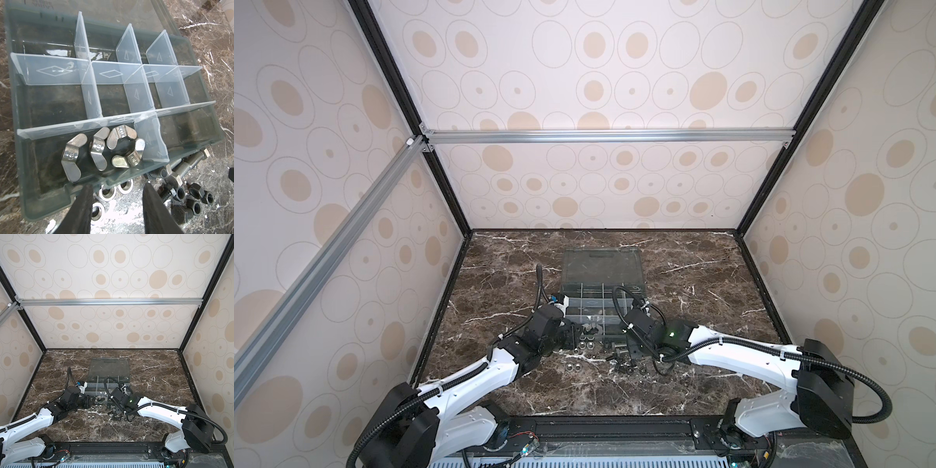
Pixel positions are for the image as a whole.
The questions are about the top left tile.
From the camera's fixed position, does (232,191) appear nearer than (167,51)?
No

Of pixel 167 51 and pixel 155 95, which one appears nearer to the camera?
pixel 167 51

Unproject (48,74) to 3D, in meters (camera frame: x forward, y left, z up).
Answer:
(0.157, 0.080, 0.047)

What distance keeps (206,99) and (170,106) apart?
7.4 cm

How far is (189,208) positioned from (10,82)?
0.289 m

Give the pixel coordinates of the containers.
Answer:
(19, 101)

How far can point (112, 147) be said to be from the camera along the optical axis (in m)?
0.178

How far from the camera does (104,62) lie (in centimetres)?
15.7

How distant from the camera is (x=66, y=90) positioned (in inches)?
7.36

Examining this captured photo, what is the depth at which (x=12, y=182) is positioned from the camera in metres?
0.142

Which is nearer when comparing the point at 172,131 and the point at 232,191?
the point at 172,131

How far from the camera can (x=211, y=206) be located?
9.77 inches

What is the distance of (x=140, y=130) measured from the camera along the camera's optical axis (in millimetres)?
200

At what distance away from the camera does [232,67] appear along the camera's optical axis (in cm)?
43.3

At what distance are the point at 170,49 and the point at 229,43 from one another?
43.0 cm

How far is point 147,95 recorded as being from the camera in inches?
6.95

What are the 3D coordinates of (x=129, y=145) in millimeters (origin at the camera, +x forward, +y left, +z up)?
(206, -20, -41)

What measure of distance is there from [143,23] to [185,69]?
14.8 centimetres
